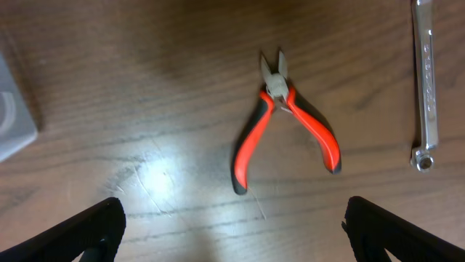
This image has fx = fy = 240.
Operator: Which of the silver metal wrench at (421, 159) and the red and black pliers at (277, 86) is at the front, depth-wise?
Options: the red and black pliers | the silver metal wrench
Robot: the red and black pliers
